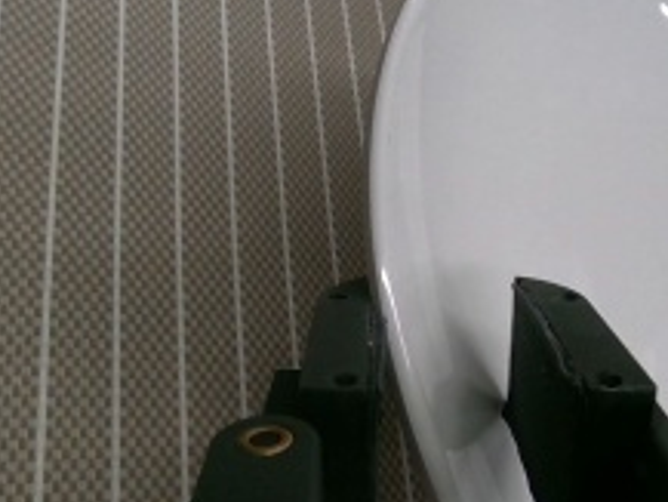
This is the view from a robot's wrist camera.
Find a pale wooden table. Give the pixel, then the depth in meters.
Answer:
no pale wooden table visible
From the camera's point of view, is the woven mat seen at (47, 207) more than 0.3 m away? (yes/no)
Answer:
no
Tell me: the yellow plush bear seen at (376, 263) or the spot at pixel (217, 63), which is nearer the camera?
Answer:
no yellow plush bear in this image
